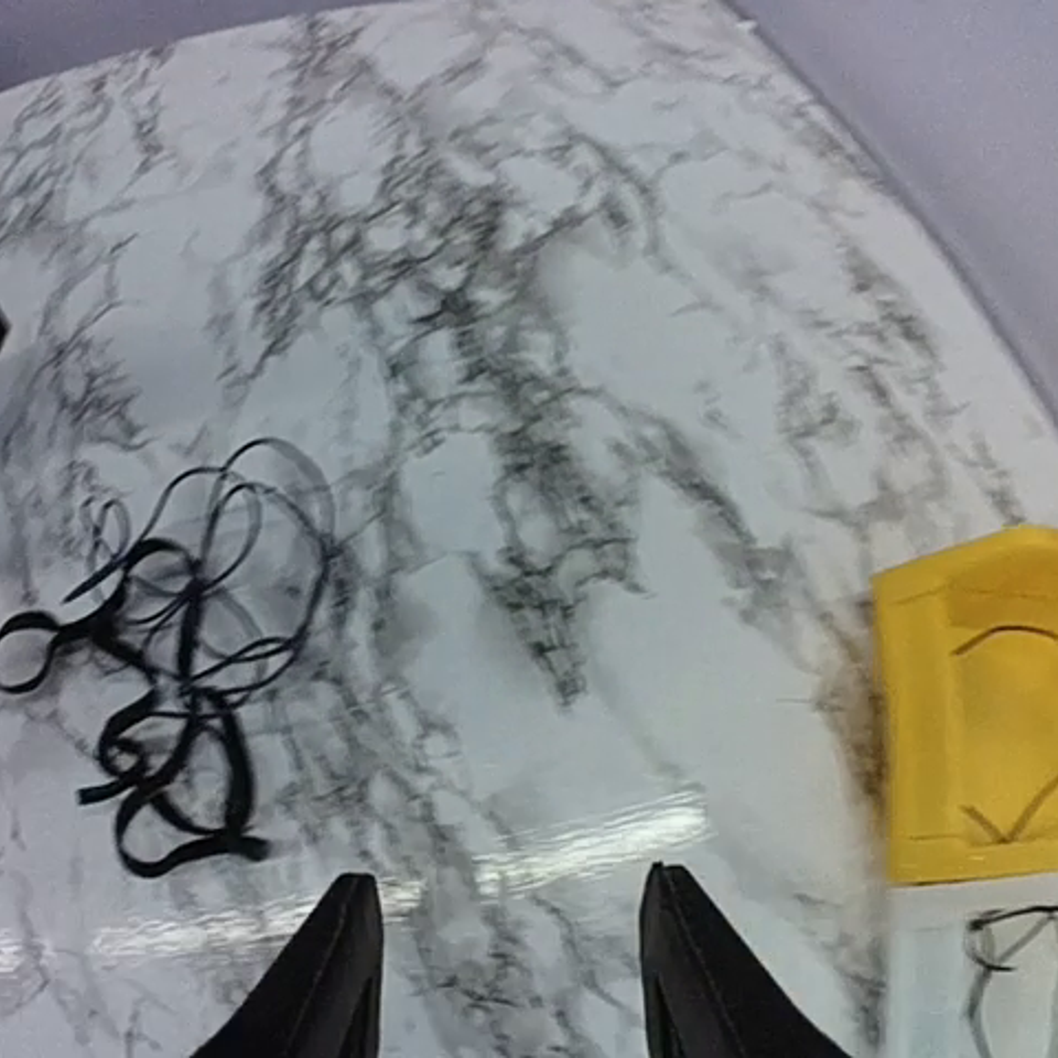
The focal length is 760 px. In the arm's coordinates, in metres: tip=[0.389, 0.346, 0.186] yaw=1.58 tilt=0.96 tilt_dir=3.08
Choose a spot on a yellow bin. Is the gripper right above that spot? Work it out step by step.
Yellow bin: at (1056, 662)
Spot straight below the gripper: (463, 906)
Offset right in the picture ≈ 0.273 m
Offset up in the picture ≈ 0.078 m
Picture right, in the arm's axes = (cos(yaw), sin(yaw)) = (cos(1.58), sin(1.58)) = (-0.009, 1.000)
Picture up, in the arm's axes = (-sin(yaw), cos(yaw)) = (-1.000, -0.009)
Move = offset right × picture right + offset up × picture up = 0.273 × (-0.009, 1.000) + 0.078 × (-1.000, -0.009) = (-0.080, 0.272) m
Goal = tip + move = (0.389, 0.346) + (-0.080, 0.272) = (0.309, 0.618) m
Length of the move = √((-0.080)² + 0.272²) = 0.284 m
Lined up (within 0.02 m)? 0.284 ≥ 0.02, so no
